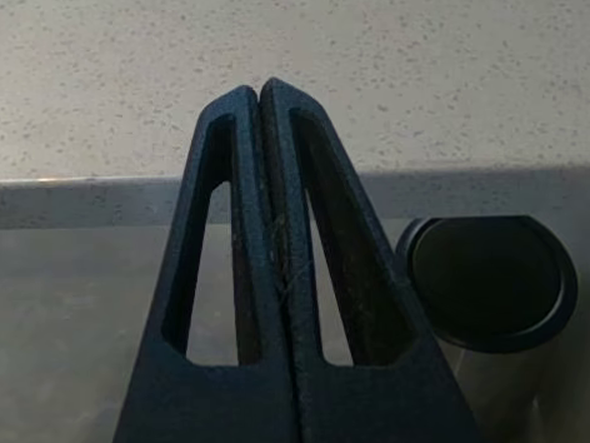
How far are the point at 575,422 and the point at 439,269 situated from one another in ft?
0.839

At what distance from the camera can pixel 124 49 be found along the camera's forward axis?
1.352 ft

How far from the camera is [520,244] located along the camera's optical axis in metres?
0.967

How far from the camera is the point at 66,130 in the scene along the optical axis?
37.9 centimetres

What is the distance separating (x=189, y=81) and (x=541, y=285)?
644mm

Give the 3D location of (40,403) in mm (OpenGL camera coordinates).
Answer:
(-368, -262, -1146)

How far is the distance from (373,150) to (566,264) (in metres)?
0.643

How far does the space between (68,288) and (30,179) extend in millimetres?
930

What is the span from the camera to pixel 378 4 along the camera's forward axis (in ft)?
1.414

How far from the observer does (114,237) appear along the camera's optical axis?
130.3 cm

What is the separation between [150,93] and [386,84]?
0.117 m

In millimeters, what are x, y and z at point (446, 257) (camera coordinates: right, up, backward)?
(171, -39, -961)

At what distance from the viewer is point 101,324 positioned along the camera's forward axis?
4.000 feet

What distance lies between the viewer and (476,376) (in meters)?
0.944

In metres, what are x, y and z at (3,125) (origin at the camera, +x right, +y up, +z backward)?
(-0.144, 0.046, -0.380)

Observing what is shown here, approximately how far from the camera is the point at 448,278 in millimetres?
945

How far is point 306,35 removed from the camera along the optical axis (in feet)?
1.368
